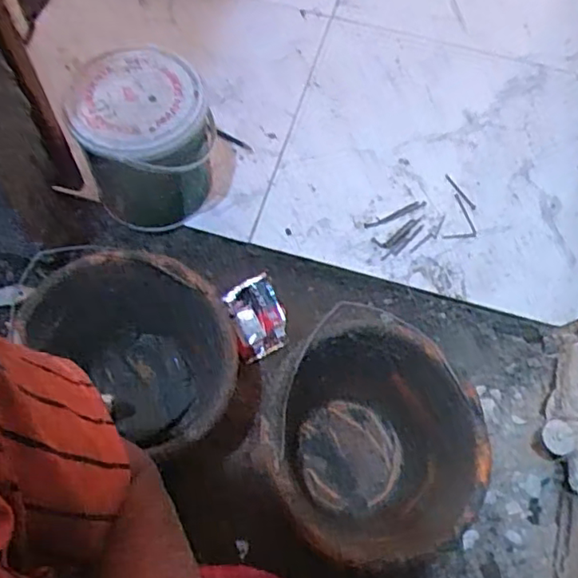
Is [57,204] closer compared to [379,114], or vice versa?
[57,204]

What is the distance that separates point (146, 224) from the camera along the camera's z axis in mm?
891

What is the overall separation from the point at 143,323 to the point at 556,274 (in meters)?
0.61

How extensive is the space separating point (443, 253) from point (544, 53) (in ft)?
1.63

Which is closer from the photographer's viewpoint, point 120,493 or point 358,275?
point 120,493

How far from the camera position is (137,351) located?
84.1 cm

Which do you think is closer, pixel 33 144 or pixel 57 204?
pixel 33 144

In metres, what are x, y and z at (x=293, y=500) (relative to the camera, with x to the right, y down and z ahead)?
(0.004, 0.216, 0.615)

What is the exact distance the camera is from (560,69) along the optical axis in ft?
3.59

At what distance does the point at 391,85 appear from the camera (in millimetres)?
1060

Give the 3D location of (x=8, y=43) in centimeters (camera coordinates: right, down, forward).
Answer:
(-28.0, -24.5, 60.1)

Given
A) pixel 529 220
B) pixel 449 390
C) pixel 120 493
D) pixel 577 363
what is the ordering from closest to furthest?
1. pixel 120 493
2. pixel 449 390
3. pixel 577 363
4. pixel 529 220

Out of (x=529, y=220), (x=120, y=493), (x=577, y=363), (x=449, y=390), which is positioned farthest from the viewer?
(x=529, y=220)

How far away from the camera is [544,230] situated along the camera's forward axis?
0.95m

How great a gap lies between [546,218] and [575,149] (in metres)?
0.13

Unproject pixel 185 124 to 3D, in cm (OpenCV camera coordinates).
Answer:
(-12.6, -20.0, 73.6)

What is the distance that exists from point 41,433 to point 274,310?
0.56m

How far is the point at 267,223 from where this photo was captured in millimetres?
919

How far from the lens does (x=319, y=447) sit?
813mm

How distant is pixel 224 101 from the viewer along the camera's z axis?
3.398ft

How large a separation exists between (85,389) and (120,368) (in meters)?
0.46

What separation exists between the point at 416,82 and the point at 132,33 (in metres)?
0.55

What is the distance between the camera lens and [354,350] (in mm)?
709
